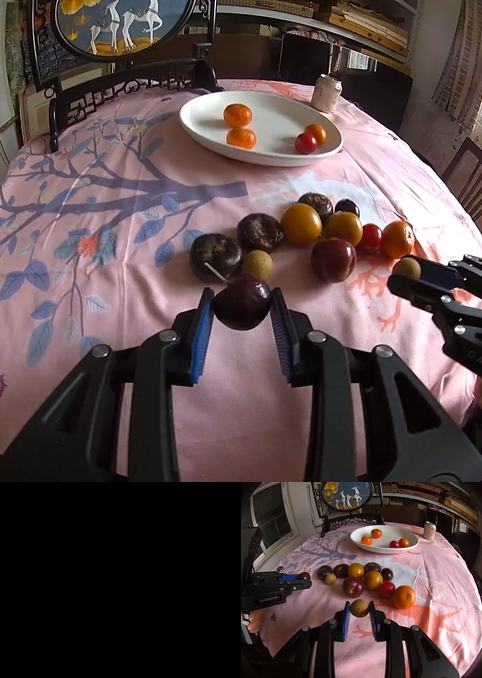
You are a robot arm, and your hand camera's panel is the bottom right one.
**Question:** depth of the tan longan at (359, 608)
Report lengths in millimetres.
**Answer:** 106

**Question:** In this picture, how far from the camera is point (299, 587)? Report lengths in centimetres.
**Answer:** 13.4

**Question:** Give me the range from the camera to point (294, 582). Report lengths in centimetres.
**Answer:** 12.3

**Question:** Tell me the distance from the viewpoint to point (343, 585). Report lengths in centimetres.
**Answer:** 16.2

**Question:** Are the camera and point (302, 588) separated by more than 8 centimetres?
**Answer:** yes

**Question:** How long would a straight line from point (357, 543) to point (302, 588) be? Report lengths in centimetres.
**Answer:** 19.7

